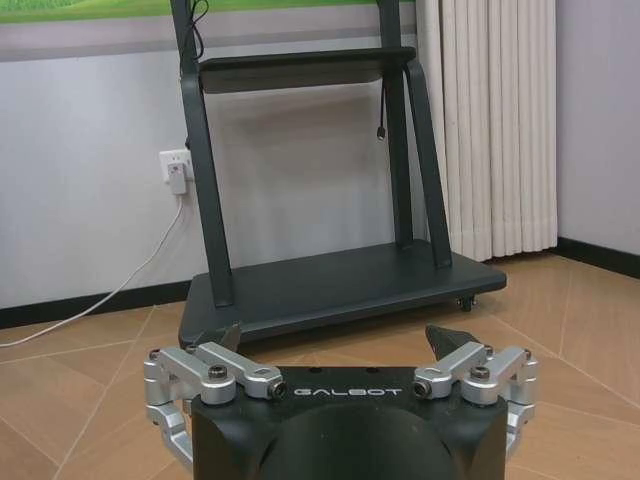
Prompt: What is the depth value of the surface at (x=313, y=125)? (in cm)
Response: 112.3 cm from the camera.

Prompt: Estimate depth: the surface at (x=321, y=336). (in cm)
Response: Roughly 83.7 cm.

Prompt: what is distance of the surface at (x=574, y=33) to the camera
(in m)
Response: About 1.022 m from the camera.

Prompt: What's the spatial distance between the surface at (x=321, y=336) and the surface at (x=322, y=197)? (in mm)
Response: Around 474 mm.

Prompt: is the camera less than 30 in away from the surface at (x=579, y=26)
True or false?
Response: False

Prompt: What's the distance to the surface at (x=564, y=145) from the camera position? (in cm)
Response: That's 111.0 cm.

